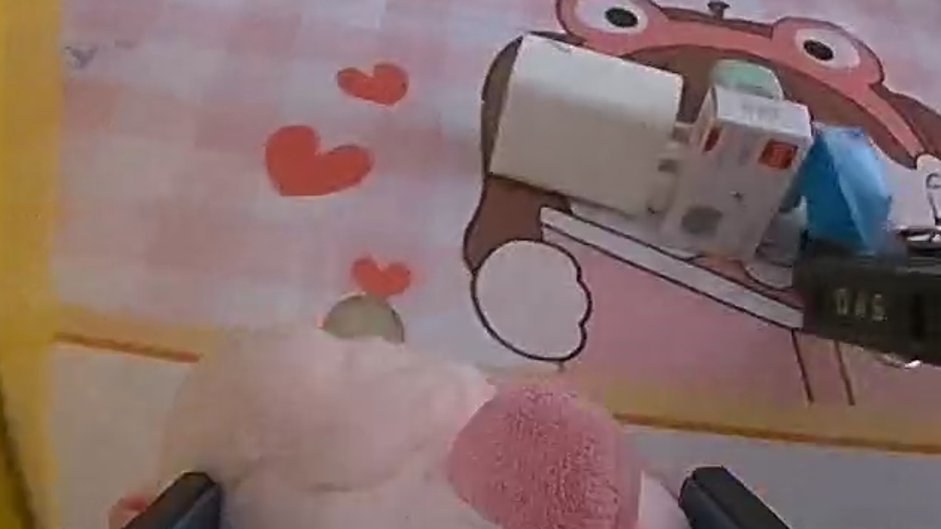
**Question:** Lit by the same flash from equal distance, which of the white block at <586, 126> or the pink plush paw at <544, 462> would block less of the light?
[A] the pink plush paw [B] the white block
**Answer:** [A] the pink plush paw

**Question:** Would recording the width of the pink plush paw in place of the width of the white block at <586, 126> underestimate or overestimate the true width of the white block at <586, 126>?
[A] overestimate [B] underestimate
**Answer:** [B] underestimate

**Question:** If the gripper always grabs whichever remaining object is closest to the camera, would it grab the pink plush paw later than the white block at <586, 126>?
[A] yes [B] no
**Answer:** [B] no

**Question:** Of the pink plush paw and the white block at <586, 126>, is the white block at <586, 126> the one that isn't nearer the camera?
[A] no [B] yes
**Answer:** [B] yes

